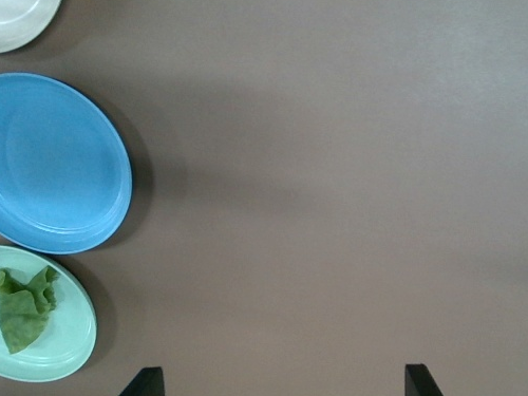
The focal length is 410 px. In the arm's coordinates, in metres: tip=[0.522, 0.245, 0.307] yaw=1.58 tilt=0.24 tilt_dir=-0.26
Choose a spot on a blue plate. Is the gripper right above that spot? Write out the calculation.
Blue plate: pixel (51, 162)
Spot straight below the gripper: (317, 182)
Gap right in the image ≈ -0.299 m
Gap up in the image ≈ 0.025 m
Image right, in the arm's axes = (cos(yaw), sin(yaw)) = (cos(1.58), sin(1.58)) = (-0.009, 1.000)
Image up, in the arm's axes = (-sin(yaw), cos(yaw)) = (-1.000, -0.009)
Move = gap right * image right + gap up * image up = -0.299 * (-0.009, 1.000) + 0.025 * (-1.000, -0.009) = (-0.022, -0.299) m
New position = tip + move = (0.522, 0.245) + (-0.022, -0.299) = (0.500, -0.054) m
Length of the move = sqrt((-0.022)^2 + (-0.299)^2) = 0.300 m
Lined up (within 0.02 m)? 0.300 >= 0.02, so no
